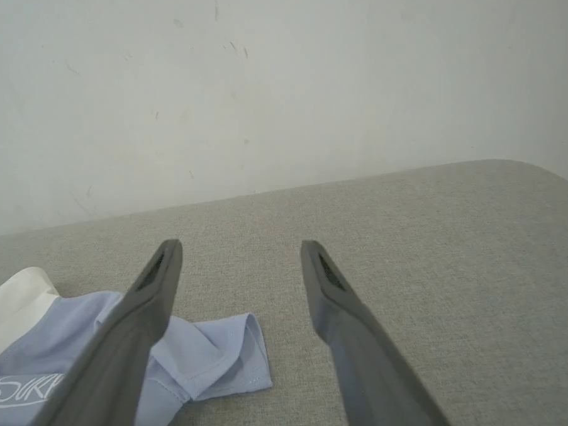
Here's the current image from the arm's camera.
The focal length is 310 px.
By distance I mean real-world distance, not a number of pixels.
The estimated distance from the spot at pixel (58, 89) to the spot at pixel (497, 73) is 757mm.
Behind the spot at pixel (36, 291), at a greater camera distance, sits the spot at pixel (191, 155), by 312mm.
For the spot at pixel (397, 150) versus the spot at pixel (234, 96), the deeper object is the spot at pixel (397, 150).
The estimated distance from the spot at pixel (397, 150) to the spot at pixel (36, 291) is 614mm.
